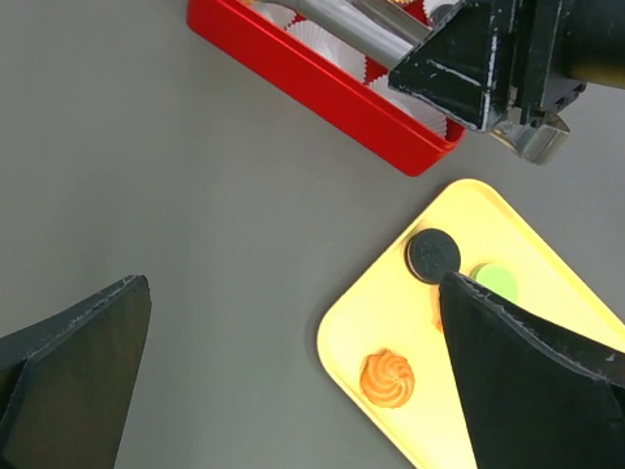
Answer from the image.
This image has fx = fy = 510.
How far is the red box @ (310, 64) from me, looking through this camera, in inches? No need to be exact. Approximately 15 in
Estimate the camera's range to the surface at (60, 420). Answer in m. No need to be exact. Approximately 0.10 m
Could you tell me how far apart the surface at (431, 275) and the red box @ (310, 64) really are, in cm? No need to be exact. Approximately 19 cm
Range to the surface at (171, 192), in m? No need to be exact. Approximately 0.38 m
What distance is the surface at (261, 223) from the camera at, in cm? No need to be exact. Approximately 40 cm
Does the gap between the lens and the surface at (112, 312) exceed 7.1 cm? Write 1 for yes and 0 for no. 1
